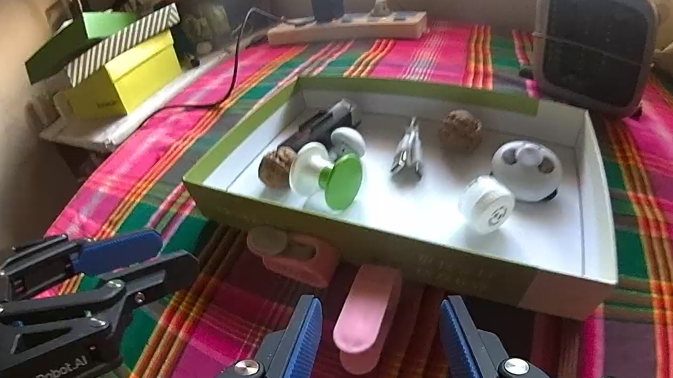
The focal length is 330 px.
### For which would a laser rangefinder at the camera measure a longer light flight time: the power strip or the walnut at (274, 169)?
The power strip

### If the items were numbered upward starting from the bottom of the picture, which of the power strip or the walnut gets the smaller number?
The walnut

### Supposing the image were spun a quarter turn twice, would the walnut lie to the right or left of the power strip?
Right

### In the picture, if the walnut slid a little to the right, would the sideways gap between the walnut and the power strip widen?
No

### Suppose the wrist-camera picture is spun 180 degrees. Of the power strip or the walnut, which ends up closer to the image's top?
The walnut

